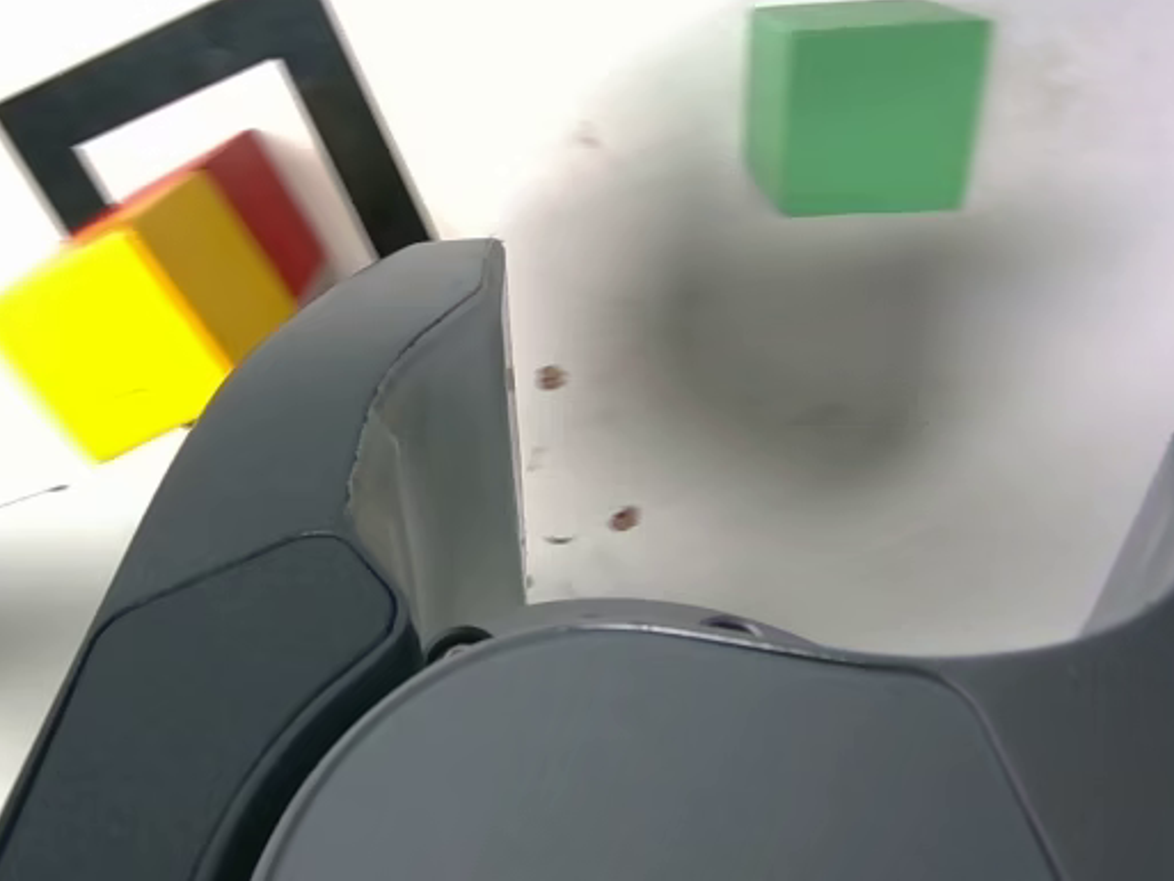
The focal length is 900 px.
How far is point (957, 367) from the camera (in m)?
0.252
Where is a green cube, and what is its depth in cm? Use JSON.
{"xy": [861, 85], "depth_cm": 17.9}
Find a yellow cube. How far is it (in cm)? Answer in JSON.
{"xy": [124, 332], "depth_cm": 17.0}
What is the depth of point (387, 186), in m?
0.238
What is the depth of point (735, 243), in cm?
23.9
